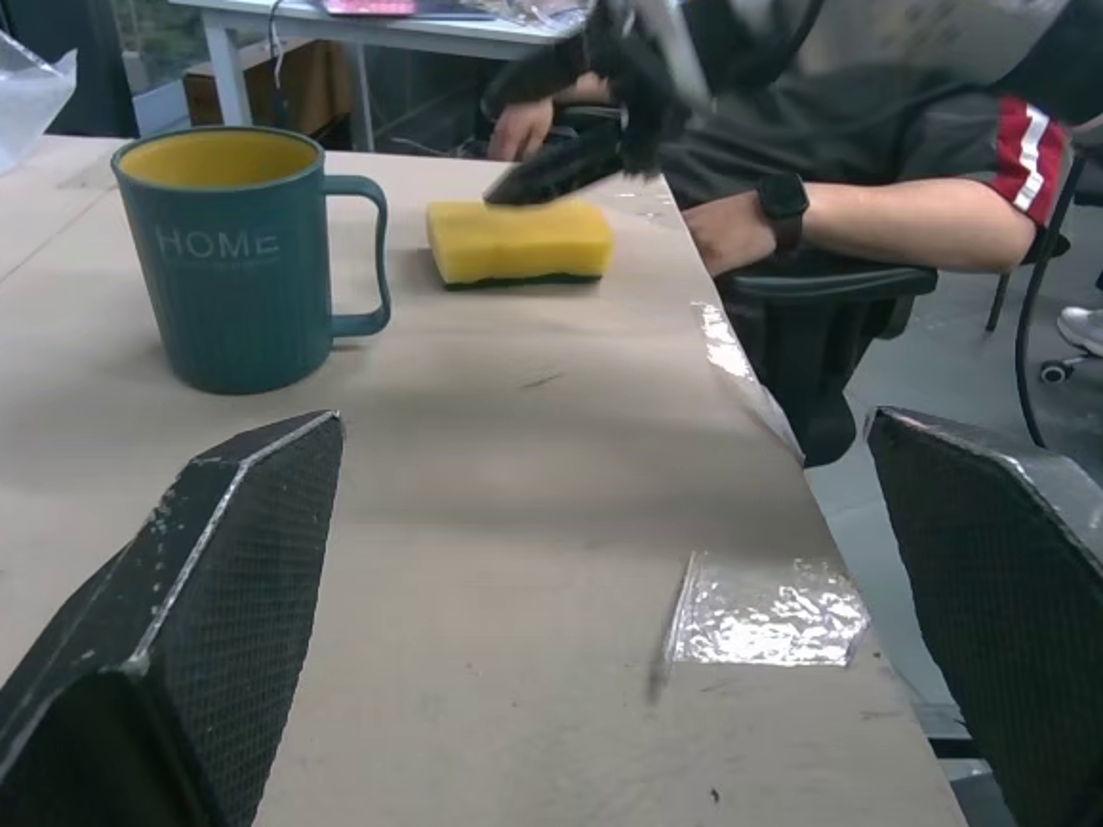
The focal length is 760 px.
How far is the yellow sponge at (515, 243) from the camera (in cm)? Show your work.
True span ≈ 9.6 cm
Endpoints: (431, 245), (612, 242)
Span in pixels = √((612 - 431)² + (245 - 242)²) = 181 px
Distance from the camera = focal length × true span / span in pixels = 760 × 9.6 / 181 = 40.3 cm
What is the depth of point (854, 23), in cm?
28.9
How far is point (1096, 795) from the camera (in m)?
0.061
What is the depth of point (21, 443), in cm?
28.5
